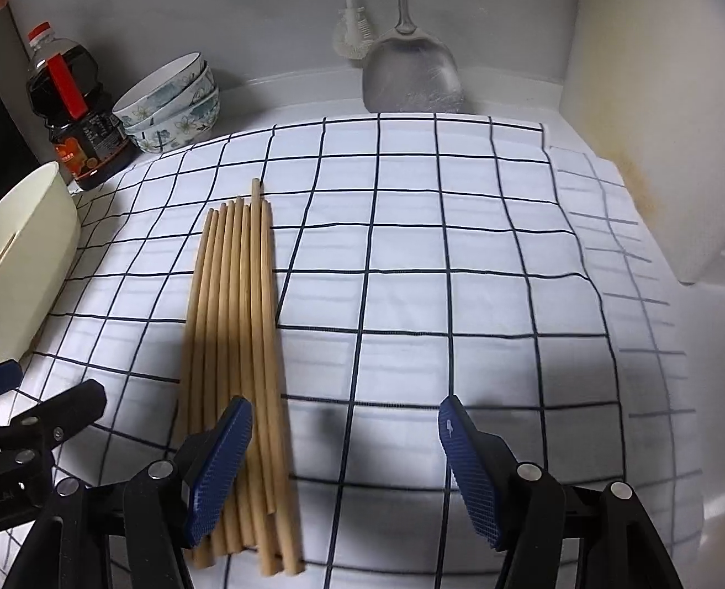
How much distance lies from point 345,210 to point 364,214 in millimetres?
14

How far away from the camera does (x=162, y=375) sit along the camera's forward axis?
6.68 inches

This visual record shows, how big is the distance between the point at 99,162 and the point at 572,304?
1.652 ft

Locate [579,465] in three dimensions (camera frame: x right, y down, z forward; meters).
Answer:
(0.105, 0.077, 0.122)

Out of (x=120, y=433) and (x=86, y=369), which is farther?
(x=86, y=369)

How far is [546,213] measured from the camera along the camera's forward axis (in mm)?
215

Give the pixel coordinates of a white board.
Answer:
(664,130)

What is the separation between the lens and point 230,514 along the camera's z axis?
0.122 m

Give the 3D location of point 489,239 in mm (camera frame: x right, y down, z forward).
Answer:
(80, -36, 204)

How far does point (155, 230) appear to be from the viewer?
9.75 inches

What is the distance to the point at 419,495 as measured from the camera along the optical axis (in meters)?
0.127

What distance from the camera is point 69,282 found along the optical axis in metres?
0.228

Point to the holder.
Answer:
(7, 268)

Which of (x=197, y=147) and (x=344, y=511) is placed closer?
(x=344, y=511)

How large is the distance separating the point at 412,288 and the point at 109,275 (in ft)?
0.782

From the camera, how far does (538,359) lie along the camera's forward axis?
0.511ft

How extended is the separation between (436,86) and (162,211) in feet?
0.886

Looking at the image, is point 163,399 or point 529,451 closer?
point 529,451

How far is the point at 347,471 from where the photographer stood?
5.36 inches
